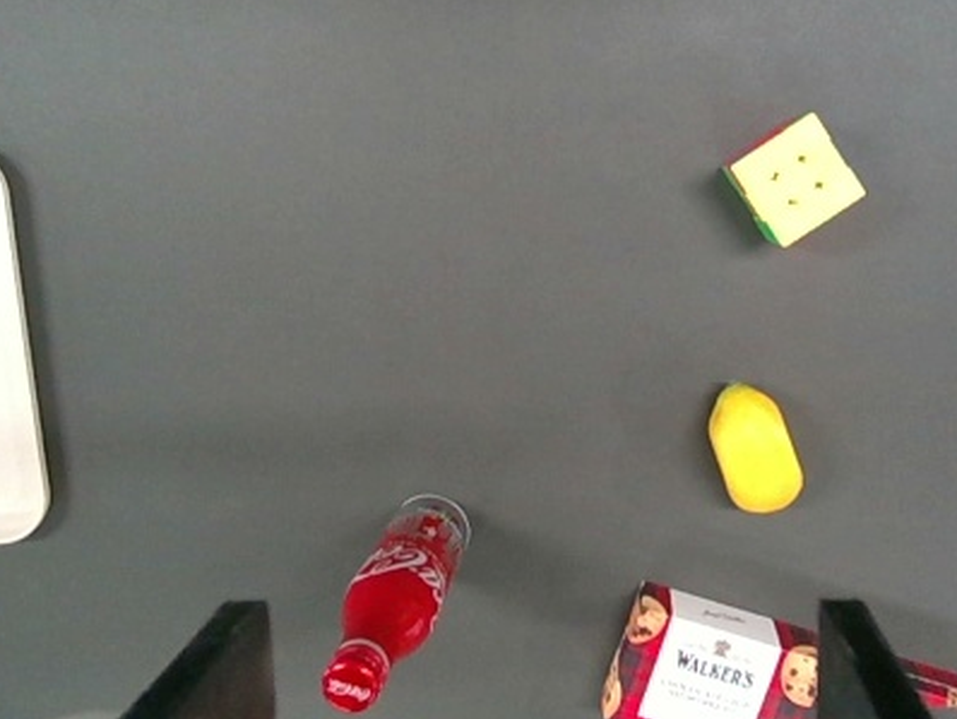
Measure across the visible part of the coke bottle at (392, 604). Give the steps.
Real size: about 5.3 cm
Edge pixels: (349, 583), (433, 625)
Apparent size = sqrt((433 - 349)^2 + (625 - 583)^2) = 94 px
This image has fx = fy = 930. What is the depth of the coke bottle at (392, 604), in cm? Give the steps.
Depth = focal length * real size / apparent size = 930 * 5.3 / 94 = 52.4 cm
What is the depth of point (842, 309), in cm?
59.6
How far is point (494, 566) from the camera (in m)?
0.625
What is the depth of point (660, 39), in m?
0.573
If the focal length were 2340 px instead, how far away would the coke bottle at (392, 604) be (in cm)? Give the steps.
Depth = focal length * real size / apparent size = 2340 * 5.3 / 94 = 131.9 cm
